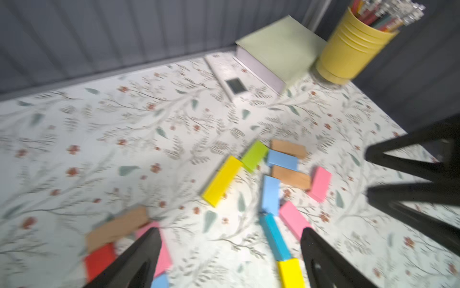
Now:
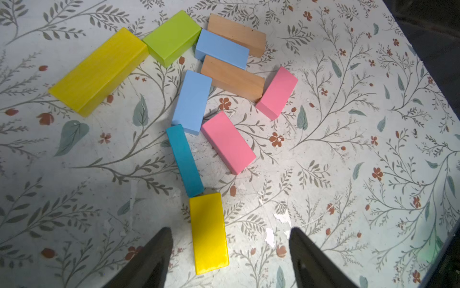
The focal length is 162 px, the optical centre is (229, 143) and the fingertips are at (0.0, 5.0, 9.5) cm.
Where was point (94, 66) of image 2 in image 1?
[221, 179]
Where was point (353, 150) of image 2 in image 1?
[383, 223]
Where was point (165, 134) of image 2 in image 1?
[256, 216]
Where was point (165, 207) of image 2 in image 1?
[263, 268]
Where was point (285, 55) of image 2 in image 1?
[318, 155]
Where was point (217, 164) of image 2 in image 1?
[289, 236]
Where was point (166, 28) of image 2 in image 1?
[252, 152]
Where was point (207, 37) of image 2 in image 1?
[273, 154]
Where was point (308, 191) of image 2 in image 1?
[356, 257]
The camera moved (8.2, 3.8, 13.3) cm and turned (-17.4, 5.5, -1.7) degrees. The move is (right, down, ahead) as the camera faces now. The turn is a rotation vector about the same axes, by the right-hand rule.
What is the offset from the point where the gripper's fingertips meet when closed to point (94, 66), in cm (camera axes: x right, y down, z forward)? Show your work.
Match in image 1: (221, 179)
Lens distortion: small
With the camera's turn undone = (221, 179) rotated by (17.4, -5.5, 1.7) degrees = (205, 129)
Shift in x = 205 − 94 = 111 px
Pixels from centre = 205 − 229 = -24 px
Depth = (focal length × move right − pixels from centre × move ahead) / shift = (162 × 8.2 − (-24) × 13.3) / 111 = (1328.4 − (-319.2)) / 111 = 1647.6 / 111 = 14.8 cm
Right of the camera ≈ -12.4 cm
Down from the camera ≈ -6.6 cm
From the fingertips = (right, down, depth) − fingertips = (-12.4, -6.6, 14.8) − (0.0, 5.0, 9.5) = (-12.4, -11.6, 5.3) cm
Between the fingers? no
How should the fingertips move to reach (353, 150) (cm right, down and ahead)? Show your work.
Match in image 1: (383, 223)
Lens distortion: small, but non-square pixels can throw off triangulation
Depth ≈ 22.9 cm
Right of the camera = (x − centre x) × depth / focal length = (353 − 229) × 22.9 / 162 = 17.5 cm
Down from the camera = (y − centre y) × depth / focal length = (150 − 143) × 22.9 / 162 = 1.0 cm
From the fingertips = (right, down, depth) − fingertips = (17.5, 1.0, 22.9) − (0.0, 5.0, 9.5) = (17.5, -4.0, 13.4) cm
Between the fingers? no
